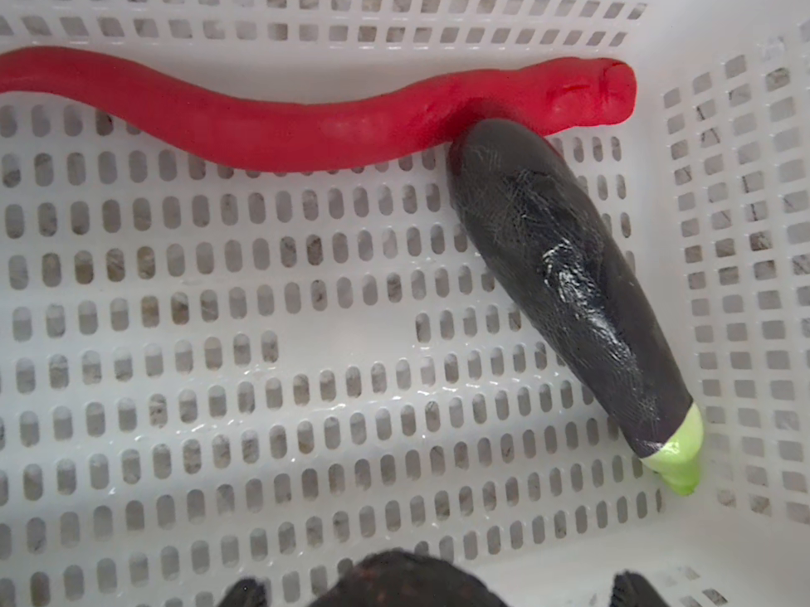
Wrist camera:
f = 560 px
If I'm looking into the lens and want the dark eggplant moved next to the long red chili at [287, 125], do I move it to my right or left?
[A] right
[B] left

A

Suppose a detector swapped the horizontal pixel positions of the long red chili at [287, 125] and the dark eggplant, with x growing rightward. Would the x-value it gives the long red chili at [287, 125] be too small or too large?
[A] too small
[B] too large

B

Looking from the bottom of the picture upward, is the long red chili at [287, 125] seen later than the dark eggplant?
[A] yes
[B] no

A

